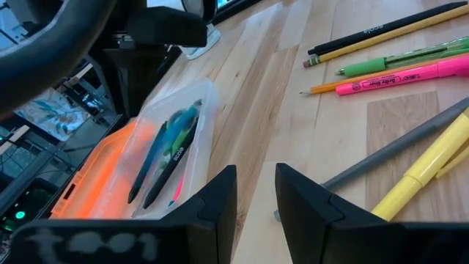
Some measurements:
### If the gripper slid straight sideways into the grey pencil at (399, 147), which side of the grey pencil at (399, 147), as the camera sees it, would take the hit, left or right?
Left

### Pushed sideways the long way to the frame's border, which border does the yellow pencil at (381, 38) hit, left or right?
Left

